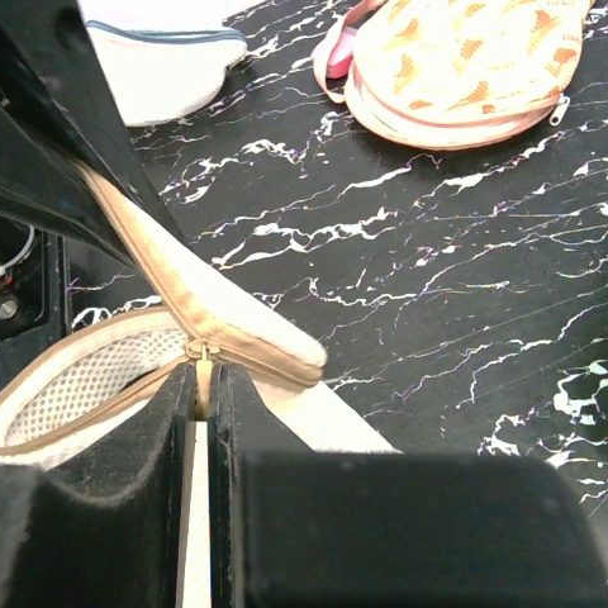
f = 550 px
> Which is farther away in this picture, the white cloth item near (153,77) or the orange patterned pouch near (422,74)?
The white cloth item.
